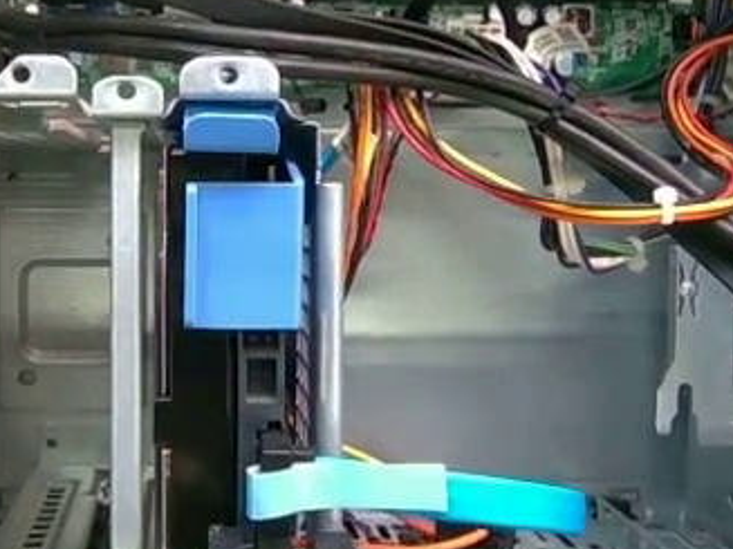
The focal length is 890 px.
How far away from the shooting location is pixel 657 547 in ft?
0.973

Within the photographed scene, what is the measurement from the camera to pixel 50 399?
29.9cm

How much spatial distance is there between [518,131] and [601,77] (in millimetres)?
33

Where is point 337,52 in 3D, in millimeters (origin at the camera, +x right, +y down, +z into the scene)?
(-8, -57, 227)

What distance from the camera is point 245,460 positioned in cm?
16.3

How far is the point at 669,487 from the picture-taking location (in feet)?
1.138

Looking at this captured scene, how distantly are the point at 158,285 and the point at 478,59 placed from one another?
12.5 centimetres

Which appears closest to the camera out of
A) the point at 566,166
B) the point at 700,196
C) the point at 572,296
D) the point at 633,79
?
the point at 700,196

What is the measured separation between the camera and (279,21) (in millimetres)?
223

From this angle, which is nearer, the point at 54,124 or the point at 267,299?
the point at 267,299

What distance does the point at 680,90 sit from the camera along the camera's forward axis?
0.945 ft

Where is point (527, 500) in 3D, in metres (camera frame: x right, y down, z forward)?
(0.028, 0.040, 0.164)

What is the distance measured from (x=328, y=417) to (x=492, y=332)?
0.169m

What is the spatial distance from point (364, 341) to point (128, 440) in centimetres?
17.0

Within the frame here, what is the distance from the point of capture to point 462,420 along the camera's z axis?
33.3 cm

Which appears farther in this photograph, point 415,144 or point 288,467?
point 415,144

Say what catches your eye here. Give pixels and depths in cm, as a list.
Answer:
- smooth blue plastic latch (243, 254): 15.4 cm

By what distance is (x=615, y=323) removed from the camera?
342 mm
